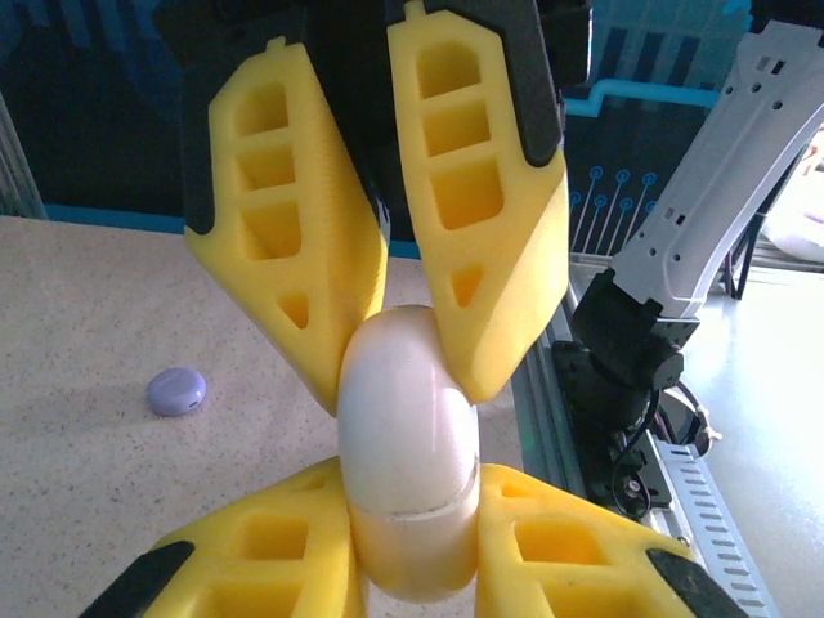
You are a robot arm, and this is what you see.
**Question:** gripper aperture needed for the small lilac puck, in centimeters? No need to be exact.
**Answer:** The estimated width of the small lilac puck is 5 cm.

